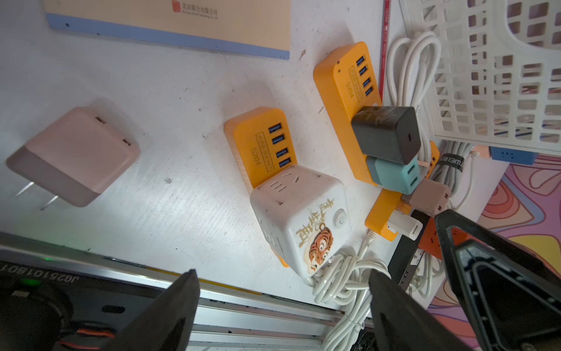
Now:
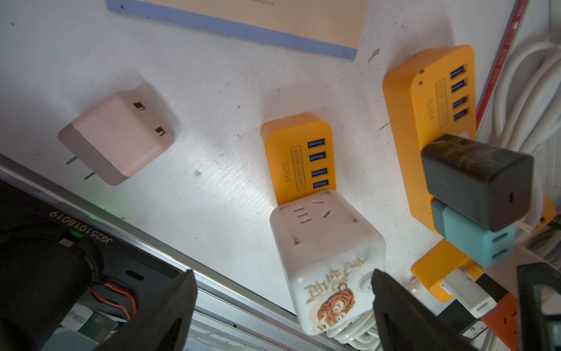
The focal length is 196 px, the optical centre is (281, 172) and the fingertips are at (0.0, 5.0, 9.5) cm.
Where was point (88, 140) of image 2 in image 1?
[47, 160]
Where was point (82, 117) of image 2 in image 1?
[38, 136]
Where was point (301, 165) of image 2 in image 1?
[267, 149]
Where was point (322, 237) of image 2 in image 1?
[298, 193]
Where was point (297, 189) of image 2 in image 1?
[267, 171]
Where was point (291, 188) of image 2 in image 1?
[262, 170]
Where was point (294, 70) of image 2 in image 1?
[244, 72]
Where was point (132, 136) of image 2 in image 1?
[102, 147]
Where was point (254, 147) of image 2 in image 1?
[220, 144]
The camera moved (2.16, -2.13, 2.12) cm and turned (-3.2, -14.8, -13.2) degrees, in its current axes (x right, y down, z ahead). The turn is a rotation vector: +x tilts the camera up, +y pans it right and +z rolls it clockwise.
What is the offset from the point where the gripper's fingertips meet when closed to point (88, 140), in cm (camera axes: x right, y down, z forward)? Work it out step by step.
Match in image 1: (47, 160)
Lens distortion: small
Without the rotation = (47, 160) rotated by (3.2, 14.8, 13.2) degrees = (148, 115)
Shift in x = 148 - 88 = 60 px
Pixels from centre = 148 - 281 = -133 px
Depth = (focal length * move right - pixels from centre * move ahead) / shift = (196 * 2.16 - (-133) * 2.12) / 60 = (423.36 - (-281.96)) / 60 = 705.32 / 60 = 11.8 cm
Right of the camera ≈ -11.7 cm
Down from the camera ≈ -1.8 cm
From the fingertips = (right, down, depth) - fingertips = (-11.7, -1.8, 11.8) - (0.0, 5.0, 9.5) = (-11.7, -6.8, 2.3) cm
Between the fingers? no
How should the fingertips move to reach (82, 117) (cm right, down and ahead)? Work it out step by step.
Match in image 1: (38, 136)
Lens distortion: small
Without the rotation = (38, 136) rotated by (3.2, 14.8, 13.2) degrees = (146, 95)
Shift in x = 146 - 82 = 64 px
Pixels from centre = 146 - 281 = -135 px
Depth = (focal length * move right - pixels from centre * move ahead) / shift = (196 * 2.16 - (-135) * 2.12) / 64 = (423.36 - (-286.2)) / 64 = 709.56 / 64 = 11.1 cm
Right of the camera = (x - centre x) * depth / focal length = (82 - 281) * 11.1 / 196 = -11.3 cm
Down from the camera = (y - centre y) * depth / focal length = (117 - 172) * 11.1 / 196 = -3.1 cm
From the fingertips = (right, down, depth) - fingertips = (-11.3, -3.1, 11.1) - (0.0, 5.0, 9.5) = (-11.3, -8.1, 1.6) cm
Between the fingers? no
